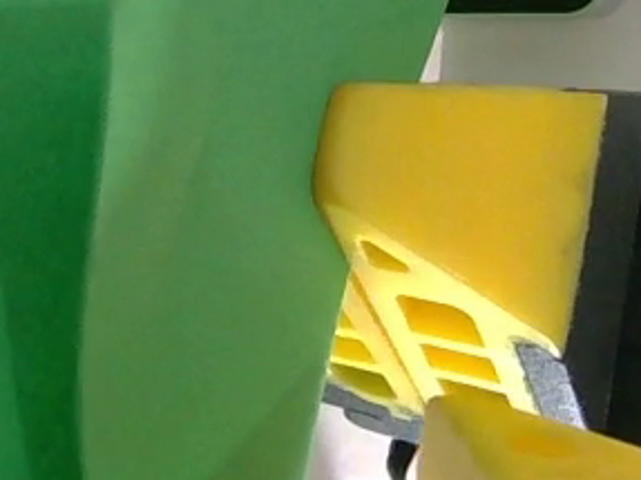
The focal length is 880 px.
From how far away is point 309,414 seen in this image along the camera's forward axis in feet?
0.347

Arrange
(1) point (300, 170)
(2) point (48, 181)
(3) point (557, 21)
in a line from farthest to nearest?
(3) point (557, 21), (1) point (300, 170), (2) point (48, 181)

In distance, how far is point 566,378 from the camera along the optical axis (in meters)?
0.116

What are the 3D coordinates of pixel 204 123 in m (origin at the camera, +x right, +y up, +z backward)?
(-0.011, 0.011, -0.084)

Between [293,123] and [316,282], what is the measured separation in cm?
1.9

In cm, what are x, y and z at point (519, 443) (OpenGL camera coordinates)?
(1.8, -1.8, -8.3)

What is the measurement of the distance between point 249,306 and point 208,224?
0.012 m

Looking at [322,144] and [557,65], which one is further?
[557,65]

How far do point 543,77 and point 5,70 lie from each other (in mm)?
145

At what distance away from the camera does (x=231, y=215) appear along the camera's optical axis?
0.090 meters

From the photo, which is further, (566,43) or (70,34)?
(566,43)

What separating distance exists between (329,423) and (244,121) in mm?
658

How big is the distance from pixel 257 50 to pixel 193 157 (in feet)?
0.053

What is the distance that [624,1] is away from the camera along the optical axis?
0.591 ft

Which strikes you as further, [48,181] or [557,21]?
[557,21]

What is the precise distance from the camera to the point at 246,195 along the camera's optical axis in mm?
92

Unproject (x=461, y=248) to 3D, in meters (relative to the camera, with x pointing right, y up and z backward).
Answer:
(0.016, -0.001, -0.106)

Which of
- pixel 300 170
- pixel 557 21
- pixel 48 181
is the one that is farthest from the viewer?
pixel 557 21

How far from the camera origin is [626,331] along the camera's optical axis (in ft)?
0.531

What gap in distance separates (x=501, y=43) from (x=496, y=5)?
0.035ft

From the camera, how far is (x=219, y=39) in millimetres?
86

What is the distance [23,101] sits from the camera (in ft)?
0.215

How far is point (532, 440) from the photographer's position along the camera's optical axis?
8.4 centimetres
